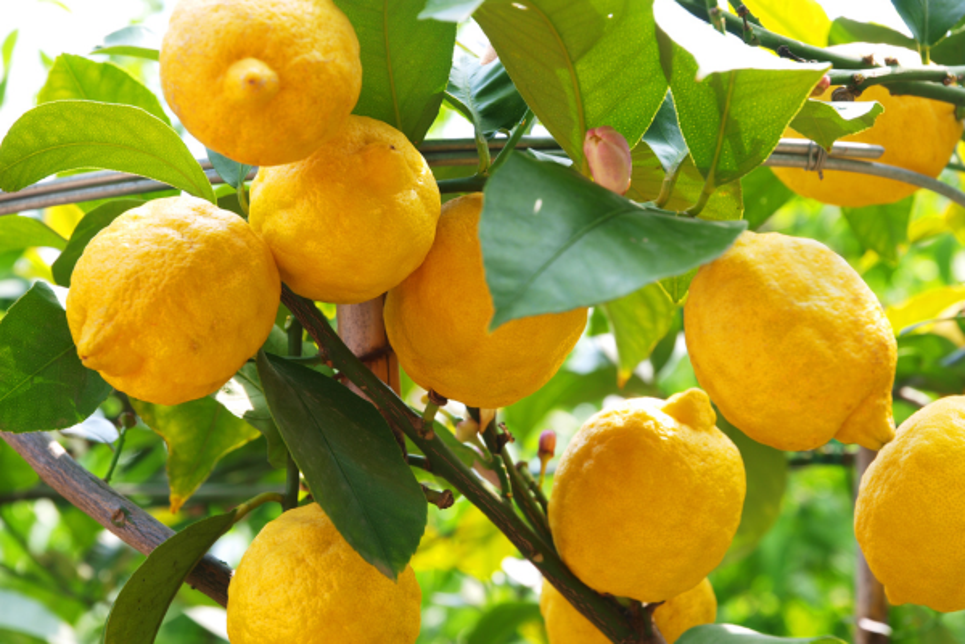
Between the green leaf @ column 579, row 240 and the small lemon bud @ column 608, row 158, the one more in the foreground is the green leaf.
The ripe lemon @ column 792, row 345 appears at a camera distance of 40.3 cm.
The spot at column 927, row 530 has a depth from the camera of 46.4 cm.
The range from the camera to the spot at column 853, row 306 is 41.2 cm.
